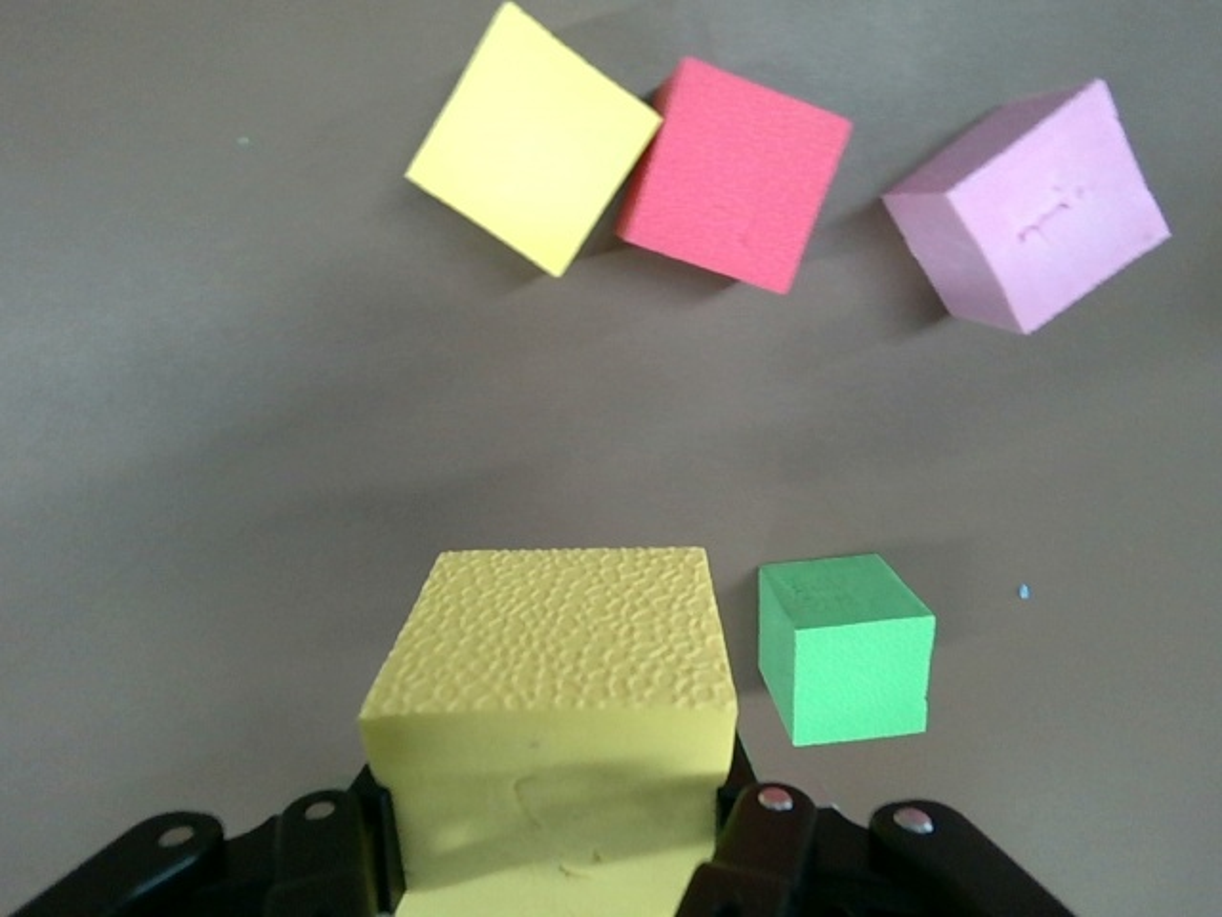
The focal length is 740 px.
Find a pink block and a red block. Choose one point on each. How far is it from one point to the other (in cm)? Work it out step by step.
Pink block: at (1028, 205), depth ≈ 25.5 cm
Red block: at (734, 176), depth ≈ 24.6 cm
Offset across the image ≈ 10.4 cm
Depth offset = 25.5 - 24.6 = 0.9 cm
Straight-line distance = sqrt(offset across the image^2 + depth offset^2) = sqrt(10.4^2 + 0.9^2) = 10.4 cm
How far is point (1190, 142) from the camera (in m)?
0.308
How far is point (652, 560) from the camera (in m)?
0.158
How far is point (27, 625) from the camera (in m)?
0.350
